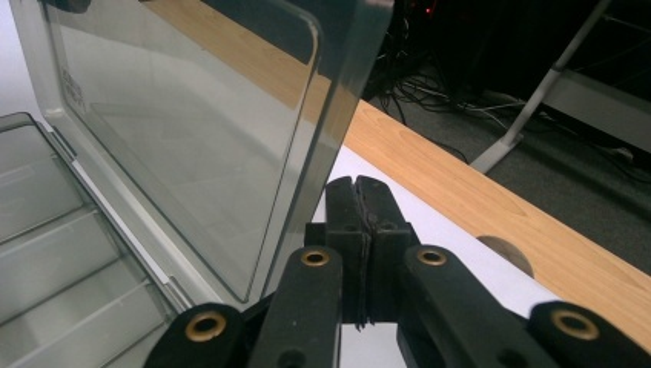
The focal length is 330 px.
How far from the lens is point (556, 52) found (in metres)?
1.38

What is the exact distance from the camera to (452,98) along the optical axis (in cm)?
151.4

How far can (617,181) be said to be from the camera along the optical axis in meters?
1.47

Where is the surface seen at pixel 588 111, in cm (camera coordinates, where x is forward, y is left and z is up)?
(127.9, -102.0, 28.2)

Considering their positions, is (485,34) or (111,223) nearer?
(111,223)

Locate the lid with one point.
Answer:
(208, 115)

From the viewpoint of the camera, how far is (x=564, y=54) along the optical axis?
1185mm

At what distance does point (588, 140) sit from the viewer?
5.355 feet

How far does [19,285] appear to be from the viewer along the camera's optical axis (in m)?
0.15

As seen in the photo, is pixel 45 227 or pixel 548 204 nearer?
pixel 45 227

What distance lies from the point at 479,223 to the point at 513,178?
4.188ft

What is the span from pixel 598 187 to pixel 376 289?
176.7 cm

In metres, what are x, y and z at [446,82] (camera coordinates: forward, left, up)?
(1.585, -0.577, 0.486)

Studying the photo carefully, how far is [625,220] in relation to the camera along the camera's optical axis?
1299mm

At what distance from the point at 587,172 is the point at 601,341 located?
182.5 cm

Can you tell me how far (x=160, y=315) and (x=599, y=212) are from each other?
5.381 feet

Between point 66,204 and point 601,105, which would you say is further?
point 601,105

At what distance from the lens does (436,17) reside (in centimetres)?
163.7
